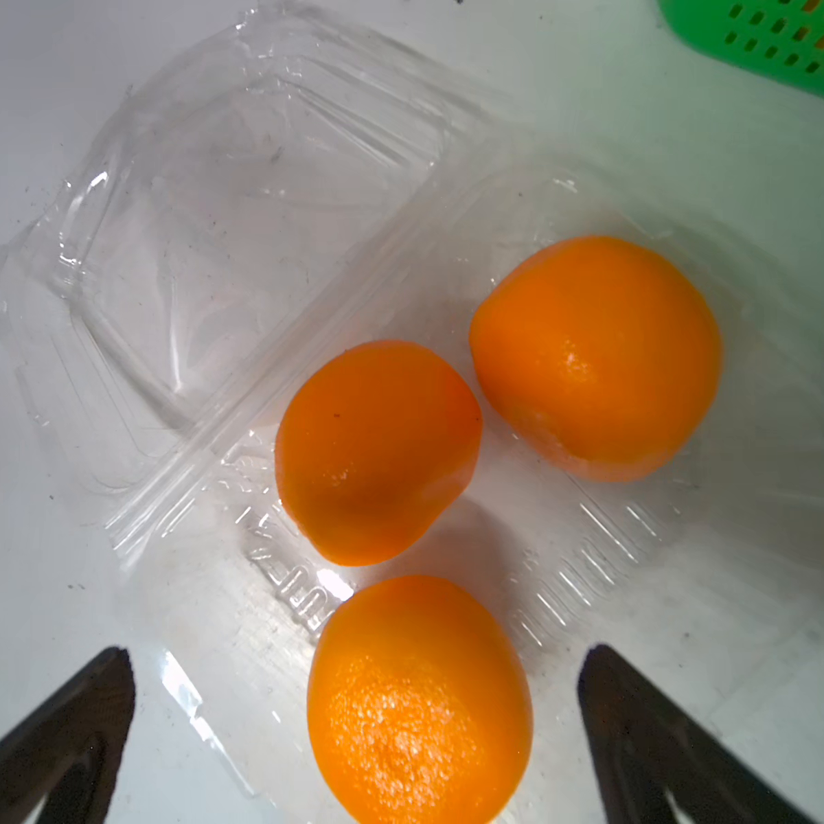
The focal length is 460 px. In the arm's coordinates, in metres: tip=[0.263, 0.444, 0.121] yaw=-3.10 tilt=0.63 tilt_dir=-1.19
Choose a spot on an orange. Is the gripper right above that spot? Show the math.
Orange: at (421, 716)
Spot straight below the gripper: (402, 594)
Gap right in the picture ≈ 0.008 m
Gap up in the picture ≈ -0.028 m
Picture right, in the arm's axes = (cos(yaw), sin(yaw)) = (cos(-3.10), sin(-3.10)) = (-0.999, -0.042)
Picture up, in the arm's axes = (-sin(yaw), cos(yaw)) = (0.042, -0.999)
Move = gap right × picture right + gap up × picture up = 0.008 × (-0.999, -0.042) + (-0.028) × (0.042, -0.999) = (-0.009, 0.028) m
Goal = tip + move = (0.263, 0.444) + (-0.009, 0.028) = (0.254, 0.472) m
Length of the move = √((-0.009)² + 0.028²) = 0.029 m
Lined up (within 0.02 m)? 0.029 ≥ 0.02, so no
